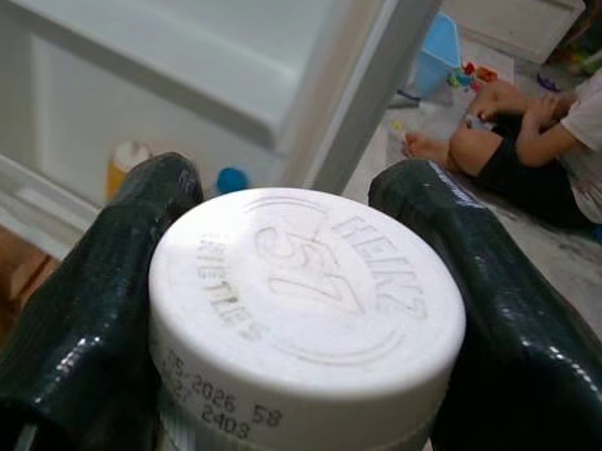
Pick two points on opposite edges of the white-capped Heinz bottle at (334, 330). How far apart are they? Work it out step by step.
True span ≈ 3.6 cm
Edge pixels: (150, 330), (466, 330)
Span in the image = 466 − 150 = 316 px
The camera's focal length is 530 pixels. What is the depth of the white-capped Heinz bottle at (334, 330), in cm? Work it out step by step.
Depth = focal length × true span / span in the image = 530 × 3.6 / 316 = 6.0 cm
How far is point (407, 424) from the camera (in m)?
0.06
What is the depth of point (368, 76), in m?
0.37
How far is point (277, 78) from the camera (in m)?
0.44
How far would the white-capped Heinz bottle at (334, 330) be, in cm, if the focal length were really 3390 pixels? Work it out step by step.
Depth = focal length × true span / span in the image = 3390 × 3.6 / 316 = 38.6 cm
